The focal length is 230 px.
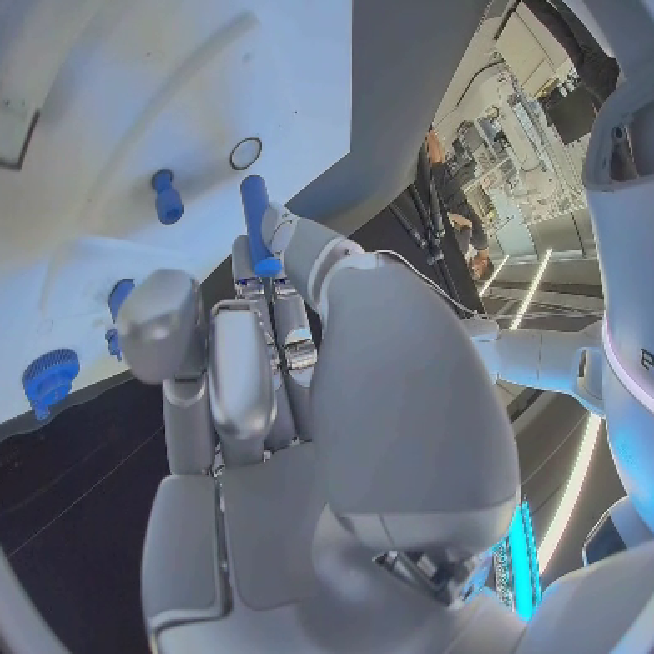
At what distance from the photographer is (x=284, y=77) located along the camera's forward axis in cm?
8.8

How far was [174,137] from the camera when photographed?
0.076 meters

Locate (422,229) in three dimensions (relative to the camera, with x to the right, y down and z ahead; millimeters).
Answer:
(297, -240, 630)

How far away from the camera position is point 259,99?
0.091m

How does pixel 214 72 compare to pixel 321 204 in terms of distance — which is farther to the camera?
pixel 321 204

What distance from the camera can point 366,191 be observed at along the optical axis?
0.361 meters

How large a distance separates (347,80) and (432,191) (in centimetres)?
53.6

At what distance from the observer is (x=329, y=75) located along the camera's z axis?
104 mm

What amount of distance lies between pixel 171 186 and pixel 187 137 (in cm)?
2.1

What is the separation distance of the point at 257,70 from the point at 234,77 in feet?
0.040

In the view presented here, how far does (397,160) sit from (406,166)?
0.079 metres

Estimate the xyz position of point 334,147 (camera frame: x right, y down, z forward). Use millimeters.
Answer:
(6, -134, 183)

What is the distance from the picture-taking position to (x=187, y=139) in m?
0.082

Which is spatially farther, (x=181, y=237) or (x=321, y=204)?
(x=321, y=204)

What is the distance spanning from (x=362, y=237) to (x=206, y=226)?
0.502m

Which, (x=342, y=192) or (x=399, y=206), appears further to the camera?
(x=399, y=206)

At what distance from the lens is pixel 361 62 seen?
0.345 feet

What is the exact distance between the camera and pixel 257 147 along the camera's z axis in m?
0.121

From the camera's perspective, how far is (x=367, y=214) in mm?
525

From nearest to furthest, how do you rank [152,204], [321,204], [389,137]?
[152,204] → [389,137] → [321,204]

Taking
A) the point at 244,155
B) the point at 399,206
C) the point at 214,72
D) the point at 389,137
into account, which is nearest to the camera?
the point at 214,72

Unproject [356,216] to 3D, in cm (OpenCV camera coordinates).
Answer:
(6.4, -19.7, 47.2)

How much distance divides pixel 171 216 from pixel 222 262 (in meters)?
0.155
